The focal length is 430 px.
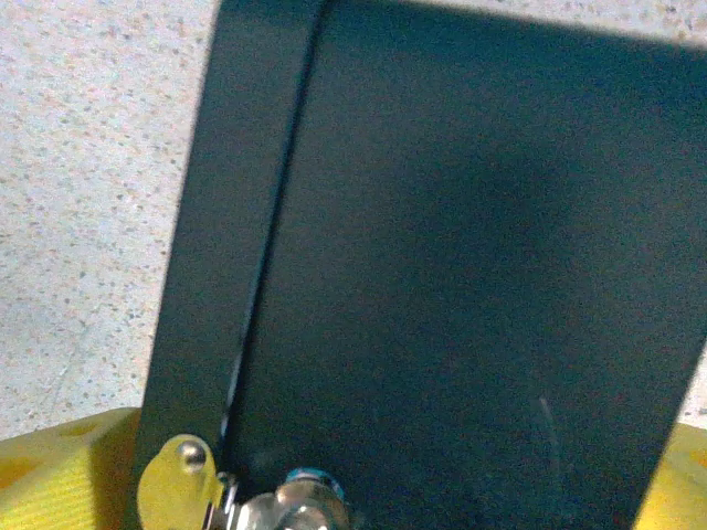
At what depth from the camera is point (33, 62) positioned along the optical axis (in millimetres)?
228

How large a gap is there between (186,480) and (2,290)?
0.840 ft

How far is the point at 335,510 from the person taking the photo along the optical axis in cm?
6.2

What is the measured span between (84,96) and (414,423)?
246 millimetres

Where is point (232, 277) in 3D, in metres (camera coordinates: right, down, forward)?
(-0.018, 0.001, 0.062)

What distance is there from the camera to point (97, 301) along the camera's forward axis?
0.758 ft

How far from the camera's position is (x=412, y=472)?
6.1 centimetres

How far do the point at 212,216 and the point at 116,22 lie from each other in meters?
0.21

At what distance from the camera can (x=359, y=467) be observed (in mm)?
63

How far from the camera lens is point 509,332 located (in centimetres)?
5.7

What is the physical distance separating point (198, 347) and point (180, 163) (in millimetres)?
171

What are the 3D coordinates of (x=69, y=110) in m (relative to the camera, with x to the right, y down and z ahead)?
(-0.151, -0.084, 0.225)

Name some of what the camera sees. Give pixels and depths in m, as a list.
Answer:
- yellow hasp [177, 473]: 0.066 m

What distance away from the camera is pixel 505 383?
5.8 centimetres

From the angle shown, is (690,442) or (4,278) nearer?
(690,442)

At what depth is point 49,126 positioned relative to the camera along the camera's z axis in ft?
0.75
